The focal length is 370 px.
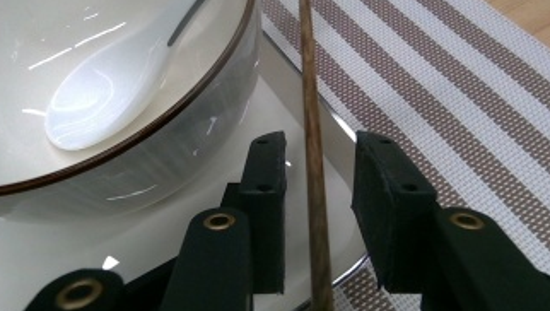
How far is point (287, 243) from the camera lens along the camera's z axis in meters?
0.136

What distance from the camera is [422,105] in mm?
157

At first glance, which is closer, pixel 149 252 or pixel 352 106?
pixel 149 252

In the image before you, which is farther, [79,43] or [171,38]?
[79,43]

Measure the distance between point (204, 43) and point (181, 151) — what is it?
0.048m

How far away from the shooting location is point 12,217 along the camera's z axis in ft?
0.297

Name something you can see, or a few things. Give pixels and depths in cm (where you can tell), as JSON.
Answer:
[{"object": "bowl", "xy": [204, 110], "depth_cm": 8.8}, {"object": "white plate", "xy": [135, 253], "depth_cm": 13.8}, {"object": "chopstick", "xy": [311, 110]}, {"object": "spoon", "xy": [105, 88], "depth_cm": 14.1}]

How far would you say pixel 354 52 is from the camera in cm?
17.4

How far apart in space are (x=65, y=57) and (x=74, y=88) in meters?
0.013

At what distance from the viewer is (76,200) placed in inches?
3.40

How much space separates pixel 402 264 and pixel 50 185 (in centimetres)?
7.4

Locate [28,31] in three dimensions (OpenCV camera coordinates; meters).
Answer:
(-0.092, -0.046, 0.138)

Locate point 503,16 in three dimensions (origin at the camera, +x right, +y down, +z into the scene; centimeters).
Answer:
(11.1, -6.8, 17.5)

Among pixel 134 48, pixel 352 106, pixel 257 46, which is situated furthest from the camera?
pixel 352 106

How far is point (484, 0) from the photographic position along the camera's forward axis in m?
0.180

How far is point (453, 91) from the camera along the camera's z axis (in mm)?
159

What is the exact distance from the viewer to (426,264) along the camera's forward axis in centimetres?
7.3
